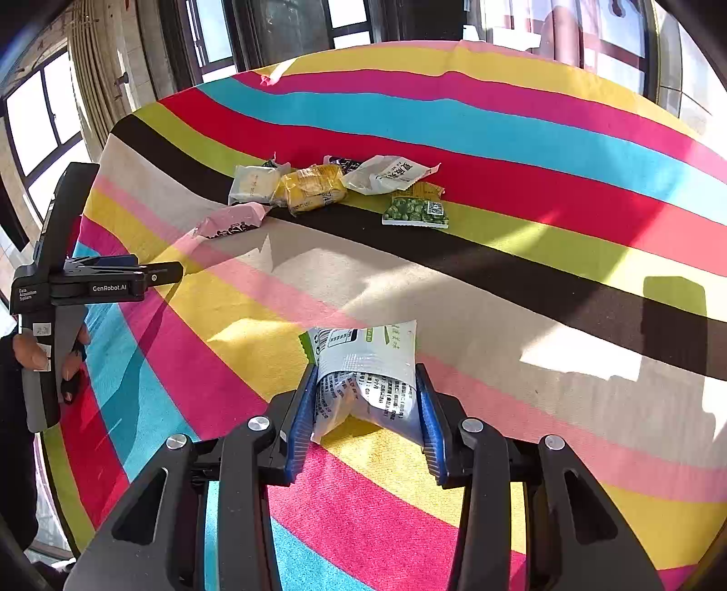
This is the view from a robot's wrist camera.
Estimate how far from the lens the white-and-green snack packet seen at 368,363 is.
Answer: 9.9 centimeters
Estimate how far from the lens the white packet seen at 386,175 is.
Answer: 22.6 centimeters
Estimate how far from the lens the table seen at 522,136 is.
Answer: 20.9 centimeters
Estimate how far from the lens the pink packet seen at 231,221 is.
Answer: 23.6 centimeters
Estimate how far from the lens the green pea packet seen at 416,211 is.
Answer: 20.9 centimeters
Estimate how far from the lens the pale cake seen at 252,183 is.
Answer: 26.9 centimeters
